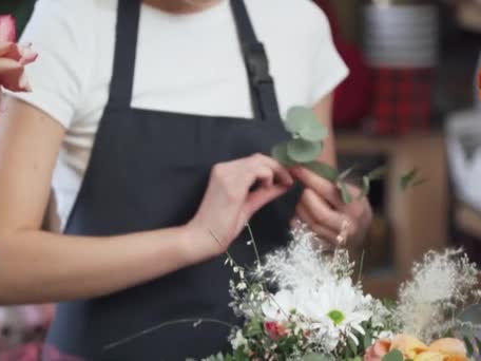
Identify the one closer to the camera: point (307, 91) or the small white flower cluster located at (438, 295).
[a] the small white flower cluster located at (438, 295) [b] point (307, 91)
a
Tell me if point (115, 277) is nearer to the camera than 0.8 metres.
[a] No [b] Yes
a
Identify the one closer to the camera: point (195, 70) or point (383, 305).
[a] point (195, 70) [b] point (383, 305)
b
I'm wondering how far the small white flower cluster located at (438, 295) is from point (383, 305).
[a] 0.11 metres [b] 0.05 metres
b
distance from point (307, 91) to point (115, 277)?
[a] 0.11 metres [b] 0.36 metres [c] 0.20 metres [d] 0.65 metres
b
